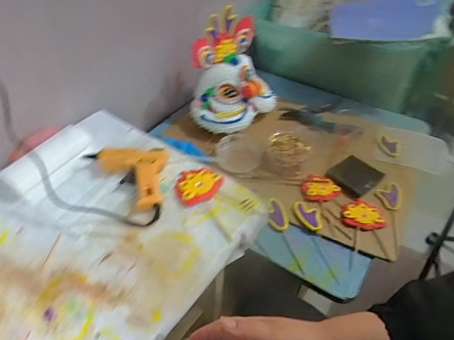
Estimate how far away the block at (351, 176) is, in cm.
83.5
